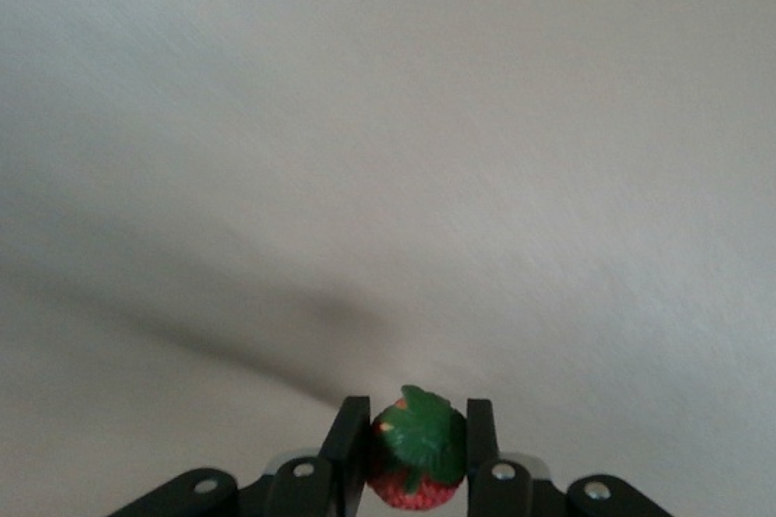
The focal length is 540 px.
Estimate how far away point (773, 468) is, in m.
0.239
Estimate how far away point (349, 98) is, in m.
0.191
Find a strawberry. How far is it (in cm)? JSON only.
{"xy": [416, 453], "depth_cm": 13.5}
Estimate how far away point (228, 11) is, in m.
0.181
